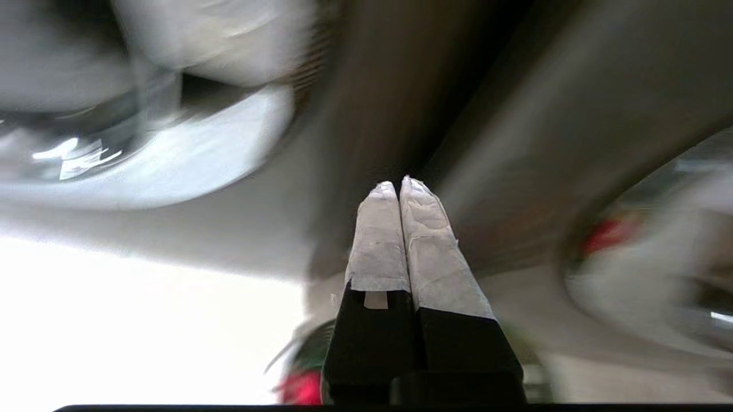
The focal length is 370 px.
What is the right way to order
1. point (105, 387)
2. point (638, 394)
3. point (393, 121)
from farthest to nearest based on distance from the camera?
1. point (638, 394)
2. point (105, 387)
3. point (393, 121)

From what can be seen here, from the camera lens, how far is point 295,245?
1.668 ft

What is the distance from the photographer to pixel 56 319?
0.582 metres

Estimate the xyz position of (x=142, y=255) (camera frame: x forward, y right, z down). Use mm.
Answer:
(638, -388, 88)

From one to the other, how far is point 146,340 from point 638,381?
0.877 metres

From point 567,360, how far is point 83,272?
0.861 m

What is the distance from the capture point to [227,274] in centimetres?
65.0

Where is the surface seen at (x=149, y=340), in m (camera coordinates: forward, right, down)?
(0.591, -0.349, 0.220)

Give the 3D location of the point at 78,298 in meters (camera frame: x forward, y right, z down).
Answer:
(0.598, -0.470, 0.155)

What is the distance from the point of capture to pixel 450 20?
18.3cm

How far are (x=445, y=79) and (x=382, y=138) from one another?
0.071 meters

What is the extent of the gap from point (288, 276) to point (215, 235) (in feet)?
0.584

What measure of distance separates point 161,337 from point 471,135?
1.941 ft

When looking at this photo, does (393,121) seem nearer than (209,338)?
Yes

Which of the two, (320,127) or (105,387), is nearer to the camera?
(320,127)

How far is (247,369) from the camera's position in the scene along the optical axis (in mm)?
596

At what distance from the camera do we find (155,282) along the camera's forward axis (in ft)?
2.054

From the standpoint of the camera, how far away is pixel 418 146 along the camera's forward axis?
11.30 inches

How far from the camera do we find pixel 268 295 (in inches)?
25.43

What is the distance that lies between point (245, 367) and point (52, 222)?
41.6 centimetres

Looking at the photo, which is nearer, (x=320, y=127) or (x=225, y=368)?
(x=320, y=127)

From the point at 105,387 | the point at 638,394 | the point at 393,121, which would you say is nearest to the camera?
the point at 393,121

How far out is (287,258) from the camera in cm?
57.0
